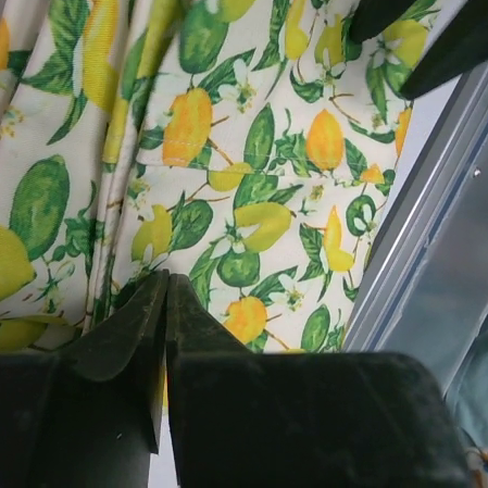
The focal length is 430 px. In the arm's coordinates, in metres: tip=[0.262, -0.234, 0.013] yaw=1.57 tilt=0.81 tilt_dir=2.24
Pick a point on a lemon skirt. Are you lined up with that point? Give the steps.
Lemon skirt: pixel (246, 162)
Going straight down, the gripper lands at: (166, 279)
Gap right in the picture ~ 0.033 m
Gap up in the picture ~ 0.037 m
Picture right, in the arm's axes = (cos(yaw), sin(yaw)) = (cos(1.57), sin(1.57)) = (0.001, 1.000)
Picture up, in the arm's axes = (-sin(yaw), cos(yaw)) = (-1.000, 0.001)
Move = gap right * picture right + gap up * picture up = 0.033 * (0.001, 1.000) + 0.037 * (-1.000, 0.001) = (-0.037, 0.033) m
New position = tip + move = (0.262, -0.234) + (-0.037, 0.033) = (0.225, -0.201) m
Length of the move = sqrt((-0.037)**2 + 0.033**2) = 0.050 m
Lined up (within 0.02 m)? 0.050 >= 0.02, so no
